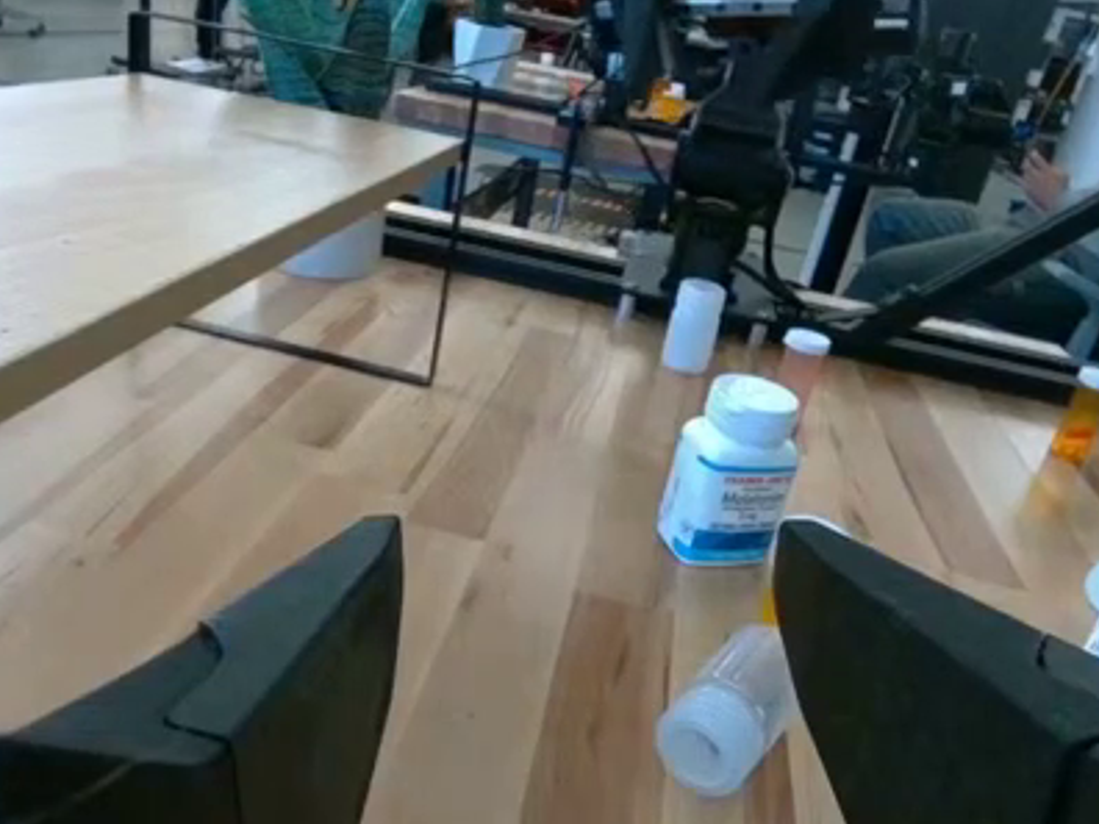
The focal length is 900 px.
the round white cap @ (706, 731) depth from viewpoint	290 millimeters
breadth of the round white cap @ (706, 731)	31 millimeters
